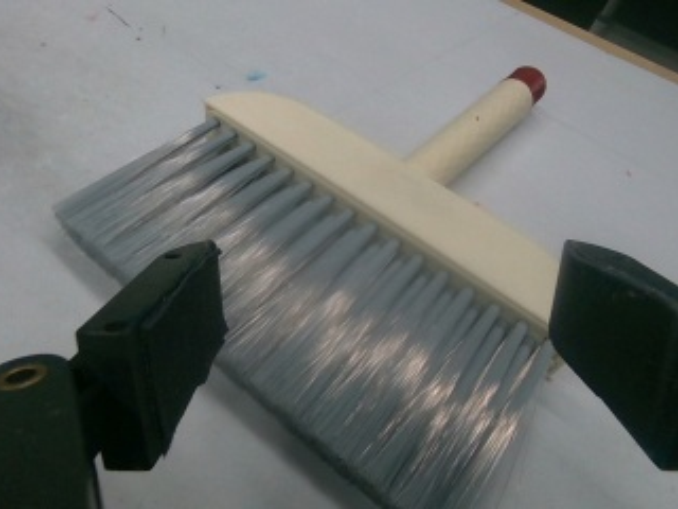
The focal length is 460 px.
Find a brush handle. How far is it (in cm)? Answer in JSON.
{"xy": [475, 132], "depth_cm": 21.3}
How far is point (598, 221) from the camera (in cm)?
22.0
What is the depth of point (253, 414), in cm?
13.0
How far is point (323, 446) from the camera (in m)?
0.119
